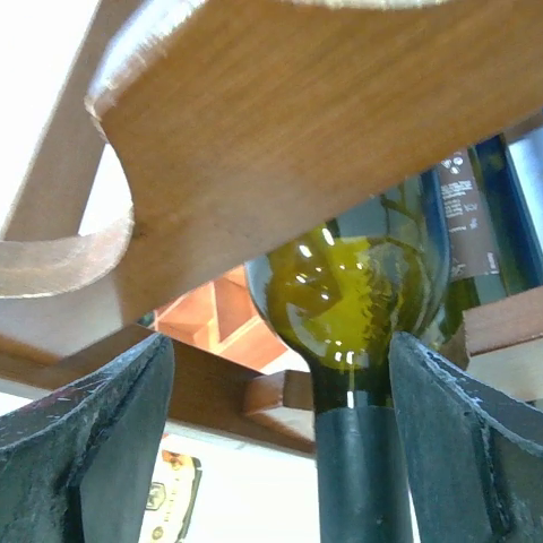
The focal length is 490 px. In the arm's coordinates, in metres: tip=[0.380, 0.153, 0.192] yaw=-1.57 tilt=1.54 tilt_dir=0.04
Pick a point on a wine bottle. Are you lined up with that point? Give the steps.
Wine bottle: pixel (346, 287)
Where the gripper would land, going straight down: (282, 342)
Error right in the picture: about 0.028 m
Error up in the picture: about 0.004 m
Picture right, in the arm's axes = (cos(yaw), sin(yaw)) = (cos(-1.57), sin(-1.57)) = (0.001, -1.000)
Picture up, in the arm's axes = (-sin(yaw), cos(yaw)) = (1.000, 0.001)
Move = error right * picture right + error up * picture up = 0.028 * (0.001, -1.000) + 0.004 * (1.000, 0.001) = (0.004, -0.028) m
New position = tip + move = (0.380, 0.153) + (0.004, -0.028) = (0.384, 0.125) m
Length of the move = sqrt(0.004^2 + (-0.028)^2) = 0.028 m
Lined up (within 0.02 m)? 0.028 >= 0.02, so no
